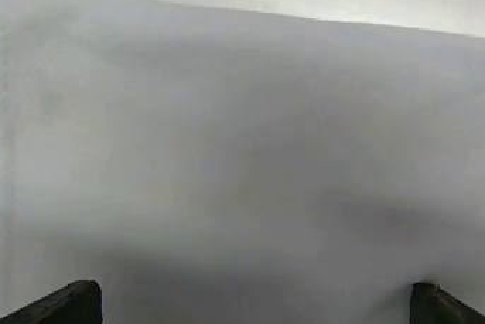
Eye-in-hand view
From the jaws, how far left or right is the white cloth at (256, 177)?
Right: 0.1 centimetres

What is the projected distance from the fingertips to the white cloth along the approach direction?
Around 2.5 centimetres

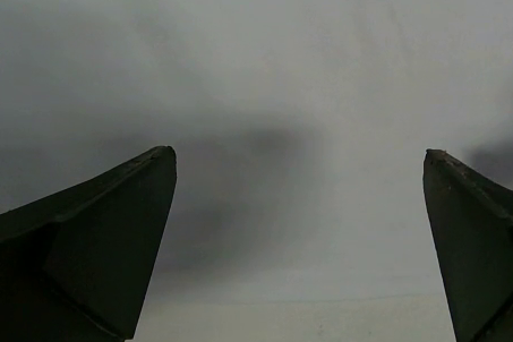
What is the projected distance from the fingertips to the white cloth at (302, 8) along the approach direction?
Around 8.9 centimetres

